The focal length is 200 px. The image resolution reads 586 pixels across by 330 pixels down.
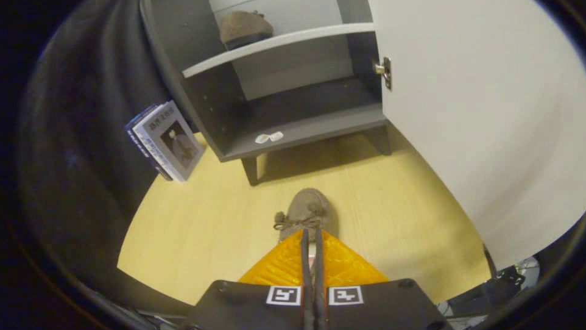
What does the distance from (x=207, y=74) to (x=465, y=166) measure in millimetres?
478

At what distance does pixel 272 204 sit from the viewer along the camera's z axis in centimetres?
42.3

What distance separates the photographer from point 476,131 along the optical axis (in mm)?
127

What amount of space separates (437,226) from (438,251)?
0.06 meters

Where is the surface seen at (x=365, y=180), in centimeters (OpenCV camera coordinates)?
(15.2, 4.0, 40.2)

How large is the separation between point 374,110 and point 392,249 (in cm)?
31.2

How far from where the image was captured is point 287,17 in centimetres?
39.4

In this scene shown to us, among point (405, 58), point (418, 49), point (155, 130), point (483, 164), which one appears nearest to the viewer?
point (483, 164)

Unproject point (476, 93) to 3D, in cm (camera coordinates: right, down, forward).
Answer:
(16.0, -7.1, 10.8)

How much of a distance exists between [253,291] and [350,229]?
0.984ft

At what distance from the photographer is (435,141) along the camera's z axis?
20.7cm

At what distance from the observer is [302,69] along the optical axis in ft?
1.81

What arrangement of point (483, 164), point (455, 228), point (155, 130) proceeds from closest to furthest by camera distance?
point (483, 164) → point (455, 228) → point (155, 130)

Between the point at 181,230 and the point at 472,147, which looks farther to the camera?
the point at 181,230

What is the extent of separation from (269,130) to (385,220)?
0.32 metres

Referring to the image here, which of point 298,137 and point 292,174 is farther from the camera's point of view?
point 292,174

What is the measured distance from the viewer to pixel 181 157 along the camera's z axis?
1.867ft

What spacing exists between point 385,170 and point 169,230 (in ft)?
1.87

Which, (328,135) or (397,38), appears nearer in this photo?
(397,38)

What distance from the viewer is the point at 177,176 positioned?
56.8 cm

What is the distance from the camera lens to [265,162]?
0.53 meters

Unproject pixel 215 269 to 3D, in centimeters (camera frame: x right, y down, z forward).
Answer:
(-16.4, 24.3, 33.3)

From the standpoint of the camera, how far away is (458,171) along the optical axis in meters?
0.17
